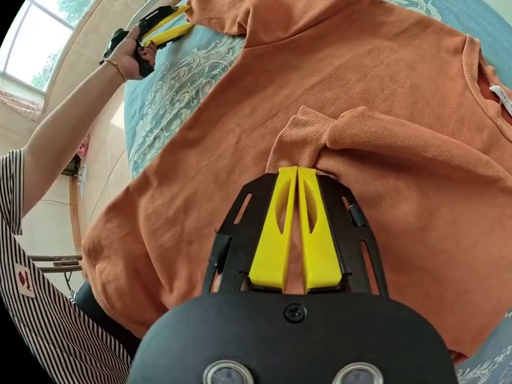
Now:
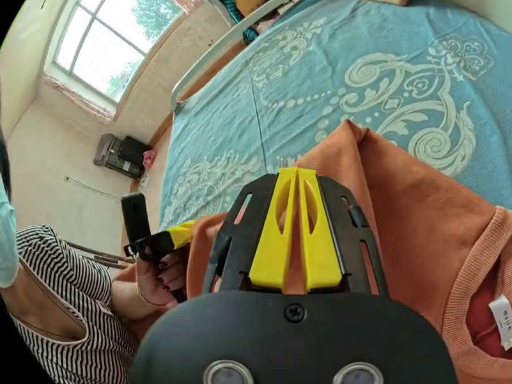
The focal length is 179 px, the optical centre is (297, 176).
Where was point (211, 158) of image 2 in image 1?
[205, 46]
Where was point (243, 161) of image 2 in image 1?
hidden
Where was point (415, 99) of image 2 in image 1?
out of view
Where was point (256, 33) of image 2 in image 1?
out of view
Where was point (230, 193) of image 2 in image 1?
hidden
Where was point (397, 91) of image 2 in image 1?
out of view
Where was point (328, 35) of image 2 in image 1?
out of view
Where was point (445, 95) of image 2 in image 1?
out of view
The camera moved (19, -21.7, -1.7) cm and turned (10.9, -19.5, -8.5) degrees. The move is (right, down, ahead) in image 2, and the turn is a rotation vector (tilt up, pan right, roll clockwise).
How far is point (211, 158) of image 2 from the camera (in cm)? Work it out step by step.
In image 1: (205, 46)
Lens distortion: too large to triangulate
Depth by eye ≈ 46.2 cm
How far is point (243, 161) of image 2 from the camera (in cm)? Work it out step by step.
In image 1: hidden, so can't triangulate
Depth by eye ≈ 38.5 cm
